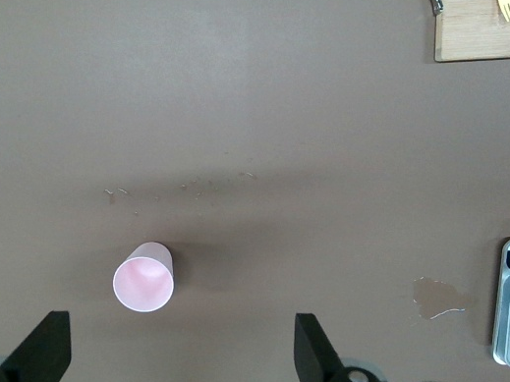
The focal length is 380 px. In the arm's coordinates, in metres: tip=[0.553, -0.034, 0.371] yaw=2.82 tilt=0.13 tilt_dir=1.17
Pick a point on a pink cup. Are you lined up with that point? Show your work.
Pink cup: at (142, 279)
Going straight down, the gripper lands at: (203, 163)
Error right in the image ≈ -0.088 m
Error up in the image ≈ -0.160 m
Image right, in the arm's axes = (cos(yaw), sin(yaw)) = (cos(2.82), sin(2.82)) = (-0.949, 0.316)
Image up, in the arm's axes = (-sin(yaw), cos(yaw)) = (-0.316, -0.949)
Move = error right × image right + error up × image up = -0.088 × (-0.949, 0.316) + (-0.160) × (-0.316, -0.949) = (0.134, 0.124) m
Target = tip + move = (0.553, -0.034) + (0.134, 0.124) = (0.687, 0.090) m
Distance to move = √(0.134² + 0.124²) = 0.183 m
Lined up (within 0.02 m)? 0.183 ≥ 0.02, so no
